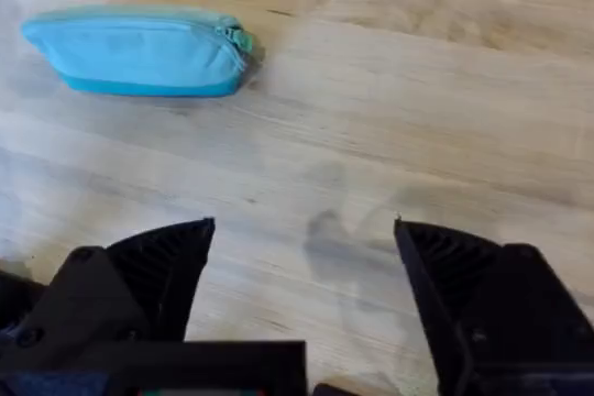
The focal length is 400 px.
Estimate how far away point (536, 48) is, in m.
0.396
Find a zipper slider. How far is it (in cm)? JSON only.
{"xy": [235, 34], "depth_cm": 39.4}
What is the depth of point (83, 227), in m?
0.489
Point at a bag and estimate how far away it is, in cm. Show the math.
Pixel: (125, 50)
Opposite edges: (38, 48), (249, 52)
Size in the image = sqrt((249 - 38)^2 + (52 - 48)^2) = 211 px
Physical size ≈ 22.0 cm
Depth = focal length * physical size / size in the image = 400 * 22.0 / 211 = 41.7 cm
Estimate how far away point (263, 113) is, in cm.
44.8
